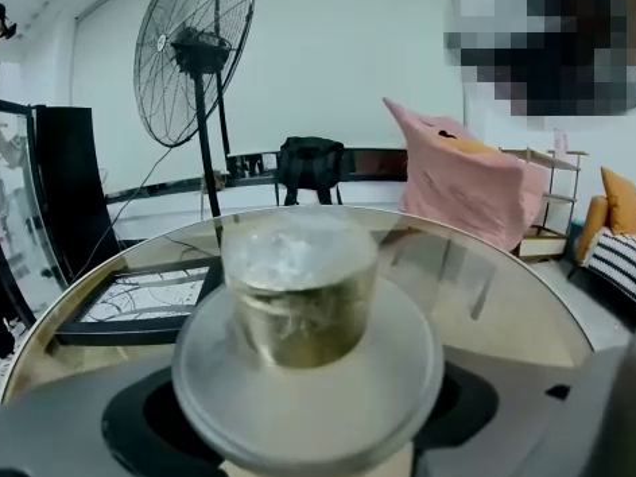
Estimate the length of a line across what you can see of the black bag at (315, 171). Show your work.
True size ≈ 39.1 cm
Edges: (276, 171), (340, 171)
Size in pixels = 340 - 276 = 64 px
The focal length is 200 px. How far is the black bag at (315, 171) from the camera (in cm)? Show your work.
Depth = focal length × true size / size in pixels = 200 × 39.1 / 64 = 122.2 cm
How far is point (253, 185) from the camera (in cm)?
147.7
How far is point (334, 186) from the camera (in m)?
1.231
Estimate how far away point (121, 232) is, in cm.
134.0
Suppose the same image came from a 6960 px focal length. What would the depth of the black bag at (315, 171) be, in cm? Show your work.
Depth = focal length × true size / size in pixels = 6960 × 39.1 / 64 = 4252.1 cm
